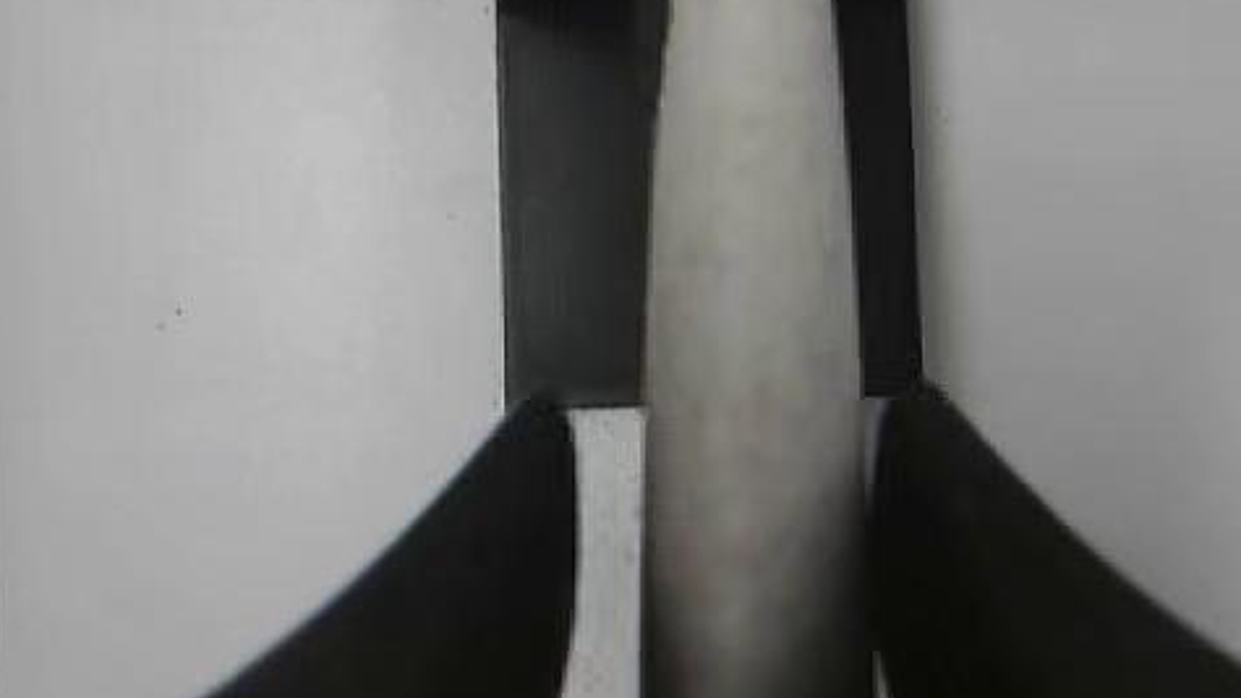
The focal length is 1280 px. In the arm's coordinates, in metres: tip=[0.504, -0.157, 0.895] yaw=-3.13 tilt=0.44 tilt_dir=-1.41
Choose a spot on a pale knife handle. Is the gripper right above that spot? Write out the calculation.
Pale knife handle: pixel (745, 301)
Where the gripper would land: (732, 496)
Gap right in the picture ≈ 0.002 m
Gap up in the picture ≈ 0.020 m
Picture right, in the arm's axes = (cos(yaw), sin(yaw)) = (cos(-3.13), sin(-3.13)) = (-1.000, -0.012)
Picture up, in the arm's axes = (-sin(yaw), cos(yaw)) = (0.012, -1.000)
Move = gap right × picture right + gap up × picture up = 0.002 × (-1.000, -0.012) + 0.020 × (0.012, -1.000) = (-0.002, -0.020) m
New position = tip + move = (0.504, -0.157) + (-0.002, -0.020) = (0.502, -0.177) m
Distance to move = √((-0.002)² + (-0.020)²) = 0.02010 m
Lined up (within 0.02 m)? 0.02010 ≥ 0.02, so no
